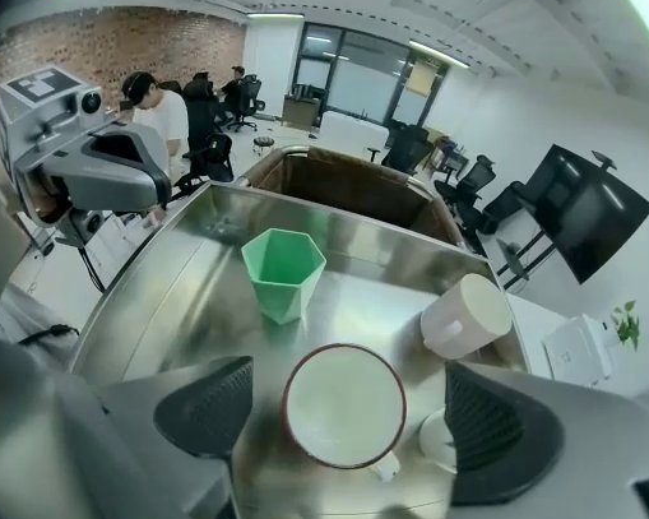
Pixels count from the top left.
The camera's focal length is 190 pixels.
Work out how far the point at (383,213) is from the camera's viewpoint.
21.2 inches.

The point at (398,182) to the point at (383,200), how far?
2.6 inches.

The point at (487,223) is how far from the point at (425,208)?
88.6 inches.

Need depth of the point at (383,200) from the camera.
20.3 inches.

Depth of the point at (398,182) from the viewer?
18.8 inches.

